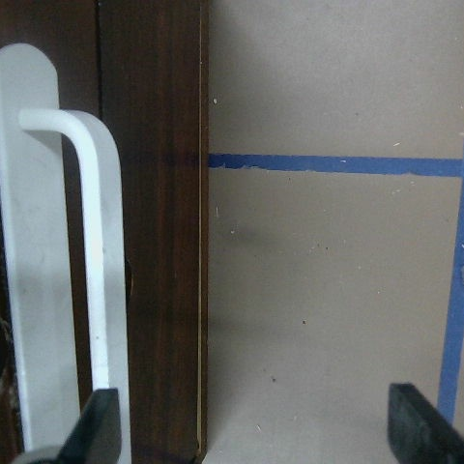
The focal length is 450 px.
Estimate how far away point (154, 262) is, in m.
0.25
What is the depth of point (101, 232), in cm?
14.9
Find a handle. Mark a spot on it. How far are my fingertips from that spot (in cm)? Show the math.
Where the fingertips would meet: pixel (251, 395), depth: about 16.0 cm
Handle: pixel (29, 120), depth: about 14.8 cm
Ahead = object depth - fingertip depth = 14.8 - 16.0 = -1.2 cm
Right of the fingertips: about -7.4 cm
Down from the fingertips: about -9.5 cm
Straight-line distance = sqrt(ahead^2 + right^2 + down^2) = sqrt((-1.2)^2 + (-7.4)^2 + (-9.5)^2) = 12.1 cm
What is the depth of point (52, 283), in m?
0.17
